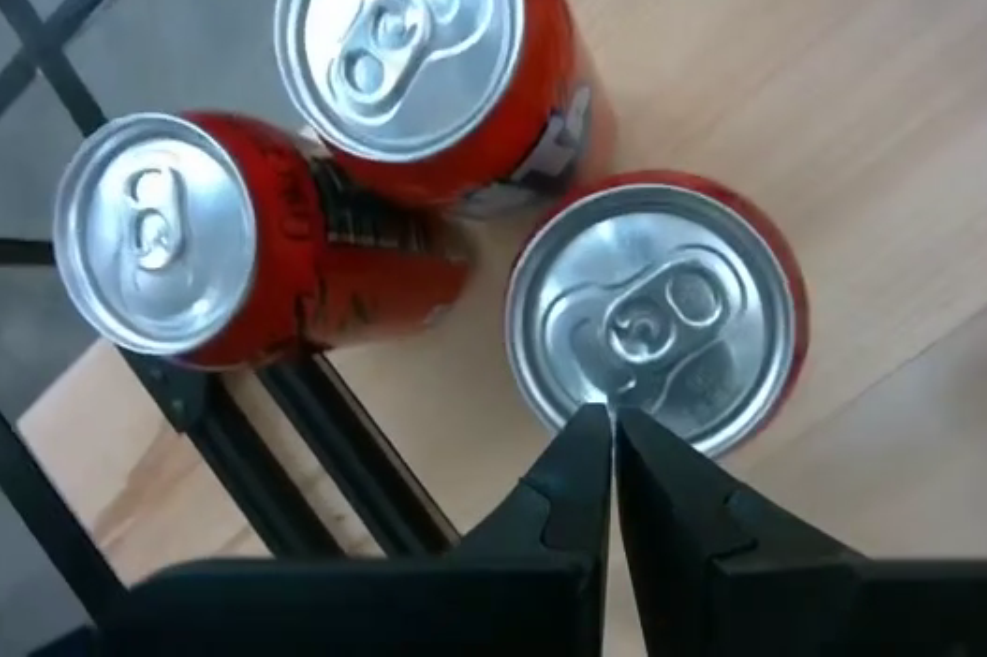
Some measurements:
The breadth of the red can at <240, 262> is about 0.056 meters.
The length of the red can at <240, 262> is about 0.113 meters.
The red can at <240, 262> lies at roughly 0.130 meters from the camera.
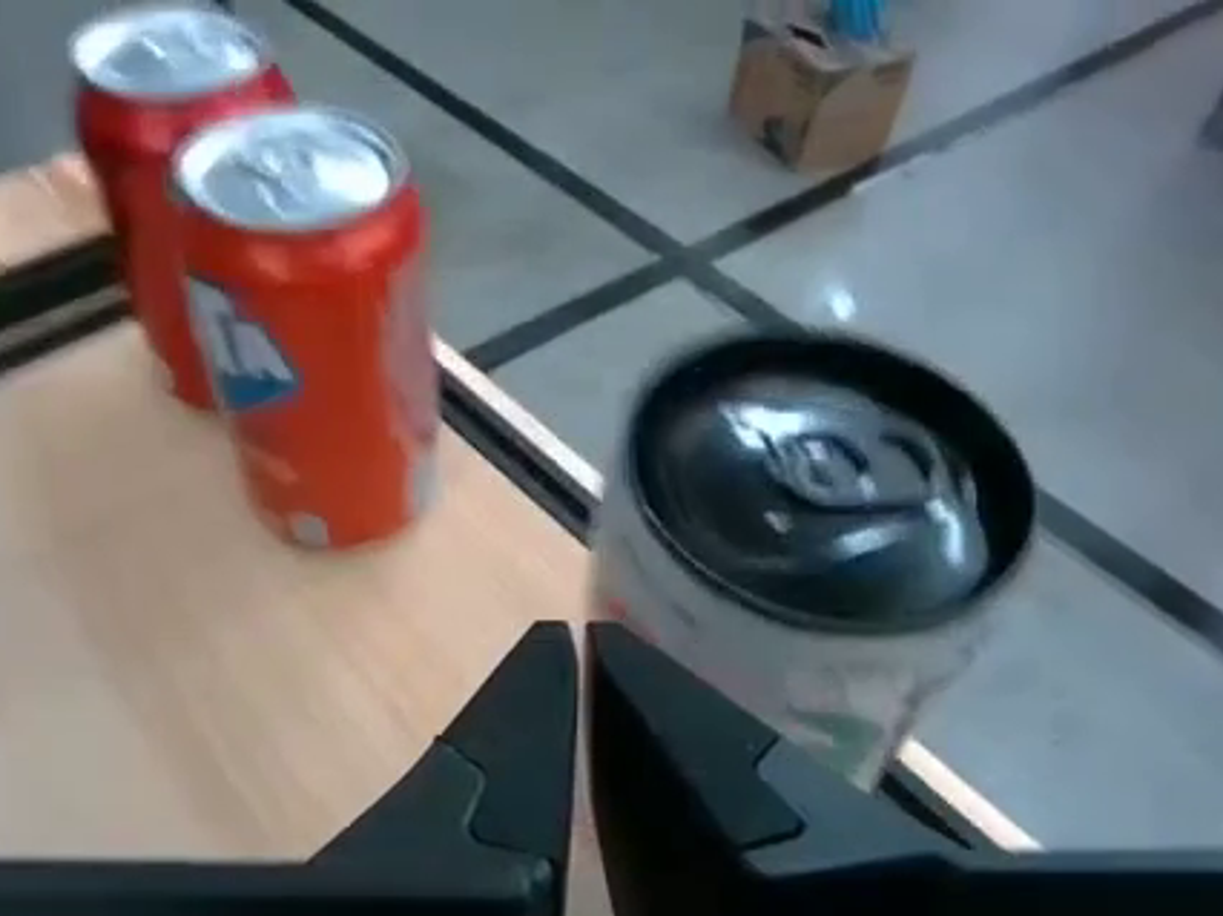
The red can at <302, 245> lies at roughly 0.219 meters from the camera.
